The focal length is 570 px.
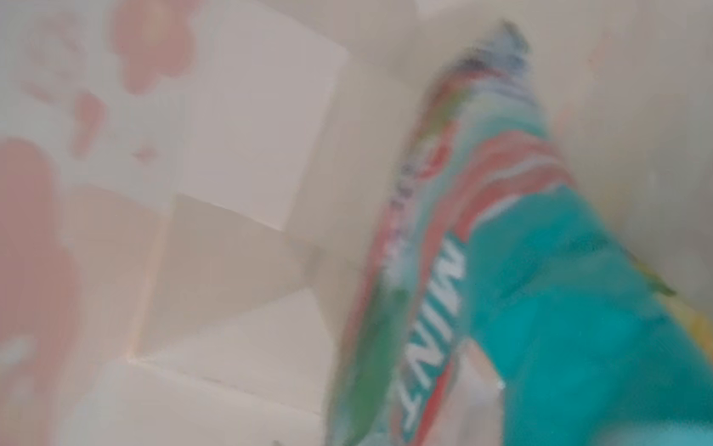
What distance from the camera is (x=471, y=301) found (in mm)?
105

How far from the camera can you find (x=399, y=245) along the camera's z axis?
0.149 meters

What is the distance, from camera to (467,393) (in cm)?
9.3

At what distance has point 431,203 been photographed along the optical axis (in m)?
0.138

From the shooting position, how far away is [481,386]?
3.57 inches

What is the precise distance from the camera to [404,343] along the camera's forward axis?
4.94 inches

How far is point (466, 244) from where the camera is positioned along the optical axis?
11.8 centimetres
